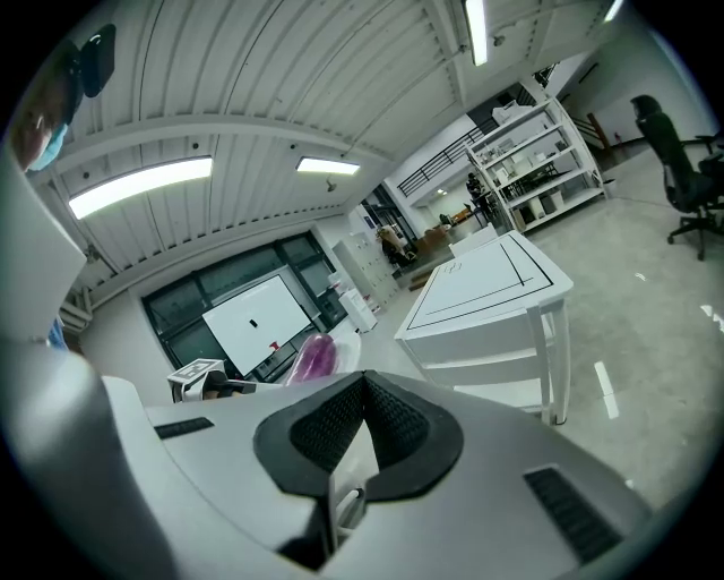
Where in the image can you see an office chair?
[680, 148]

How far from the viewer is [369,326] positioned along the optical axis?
2.95 metres

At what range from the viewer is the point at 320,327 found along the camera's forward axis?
11.403 feet

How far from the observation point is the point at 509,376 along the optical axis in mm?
320

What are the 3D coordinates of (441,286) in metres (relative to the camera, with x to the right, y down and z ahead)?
(0.223, 0.001, 0.565)

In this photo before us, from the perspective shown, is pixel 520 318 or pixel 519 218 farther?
pixel 519 218

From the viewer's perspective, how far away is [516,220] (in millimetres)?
2227

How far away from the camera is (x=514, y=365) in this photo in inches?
11.98

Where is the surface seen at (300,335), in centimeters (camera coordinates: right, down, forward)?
(-134.8, 88.6, 279.4)

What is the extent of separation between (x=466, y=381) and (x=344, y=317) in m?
3.43

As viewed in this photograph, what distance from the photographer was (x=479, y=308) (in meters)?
0.36

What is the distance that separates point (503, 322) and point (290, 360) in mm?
3079

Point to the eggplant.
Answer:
[316, 356]

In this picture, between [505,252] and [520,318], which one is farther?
[505,252]

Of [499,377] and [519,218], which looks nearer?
[499,377]

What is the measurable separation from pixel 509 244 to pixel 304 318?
3.26 m

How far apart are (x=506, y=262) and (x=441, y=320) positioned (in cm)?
25.8

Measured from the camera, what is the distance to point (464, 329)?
0.35 meters

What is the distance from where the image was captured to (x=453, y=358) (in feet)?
1.30
